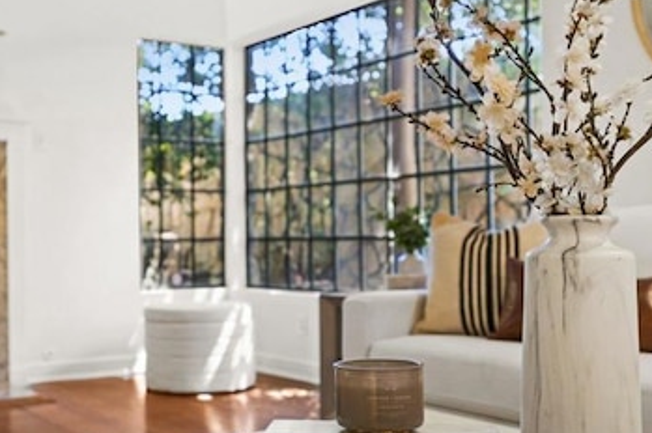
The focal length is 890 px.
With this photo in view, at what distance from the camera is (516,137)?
1.06 meters

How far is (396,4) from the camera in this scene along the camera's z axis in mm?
4986

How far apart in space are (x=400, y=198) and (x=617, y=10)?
1698mm

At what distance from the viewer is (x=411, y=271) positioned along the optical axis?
163 inches

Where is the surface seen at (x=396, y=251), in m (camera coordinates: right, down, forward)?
(0.36, 0.18, 4.71)

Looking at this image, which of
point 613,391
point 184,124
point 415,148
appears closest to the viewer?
point 613,391

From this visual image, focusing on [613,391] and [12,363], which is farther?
[12,363]

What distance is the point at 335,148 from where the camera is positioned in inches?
211

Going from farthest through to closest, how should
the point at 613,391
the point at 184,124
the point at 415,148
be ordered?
the point at 184,124 > the point at 415,148 > the point at 613,391

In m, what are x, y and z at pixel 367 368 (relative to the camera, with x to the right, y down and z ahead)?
(0.05, 0.19, 1.10)

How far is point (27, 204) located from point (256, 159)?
5.17 feet

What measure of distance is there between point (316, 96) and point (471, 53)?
448cm

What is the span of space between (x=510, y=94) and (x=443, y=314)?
218cm

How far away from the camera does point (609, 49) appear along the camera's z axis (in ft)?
11.9

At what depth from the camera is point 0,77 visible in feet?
16.2

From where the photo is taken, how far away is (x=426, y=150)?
4.79 metres

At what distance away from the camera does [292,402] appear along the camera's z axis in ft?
14.7

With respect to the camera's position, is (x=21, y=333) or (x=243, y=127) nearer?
(x=21, y=333)

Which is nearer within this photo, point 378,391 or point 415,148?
point 378,391

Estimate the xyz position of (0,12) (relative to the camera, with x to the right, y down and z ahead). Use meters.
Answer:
(-1.86, -1.18, 4.97)

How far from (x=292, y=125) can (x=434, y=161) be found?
1.24 metres

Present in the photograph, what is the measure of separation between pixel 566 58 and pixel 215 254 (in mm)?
4986

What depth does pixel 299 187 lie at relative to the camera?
5.59 meters
